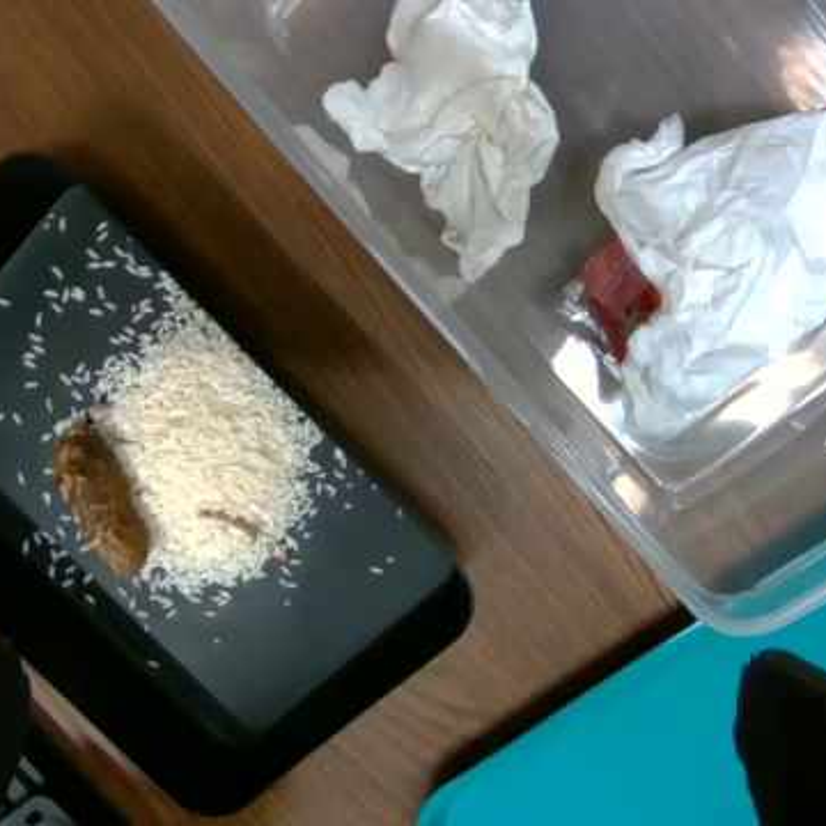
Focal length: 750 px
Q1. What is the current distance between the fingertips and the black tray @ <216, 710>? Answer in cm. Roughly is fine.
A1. Around 33 cm

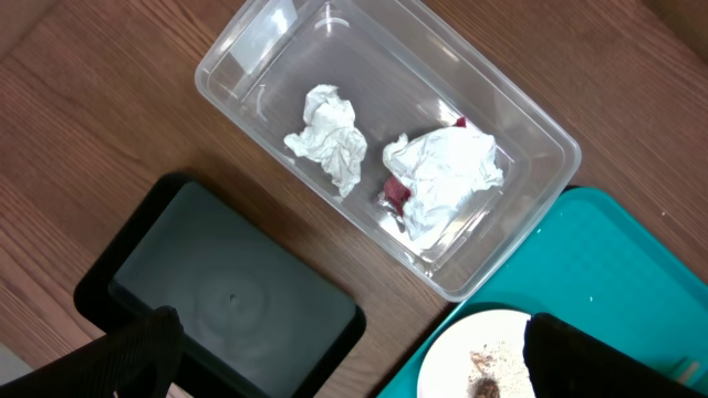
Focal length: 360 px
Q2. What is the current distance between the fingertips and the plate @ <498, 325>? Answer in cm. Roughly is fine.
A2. Around 38 cm

